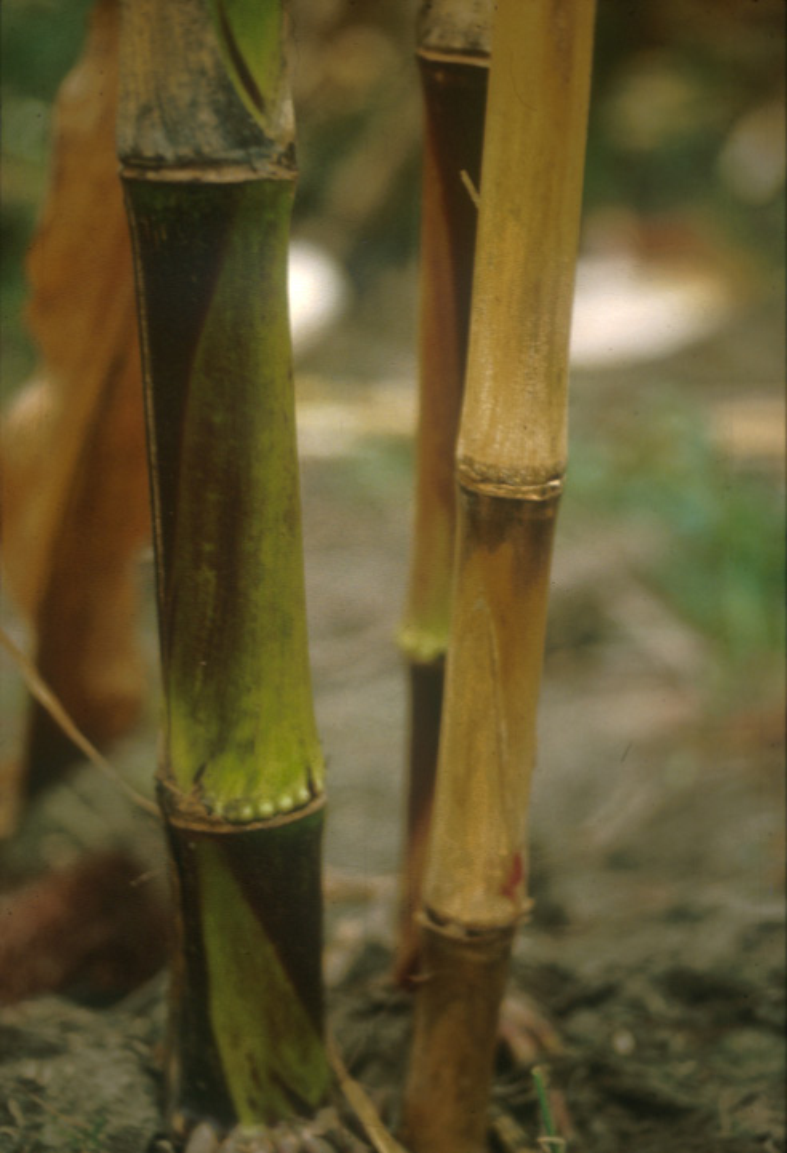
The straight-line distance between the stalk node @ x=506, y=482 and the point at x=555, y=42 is 7.9 cm.
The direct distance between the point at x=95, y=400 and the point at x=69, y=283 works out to 3.4 cm.
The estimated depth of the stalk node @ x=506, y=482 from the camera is 35.1 cm.
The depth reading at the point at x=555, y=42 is 33.1 cm.
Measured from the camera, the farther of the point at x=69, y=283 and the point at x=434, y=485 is the point at x=69, y=283.
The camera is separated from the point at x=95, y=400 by 49.2 cm.
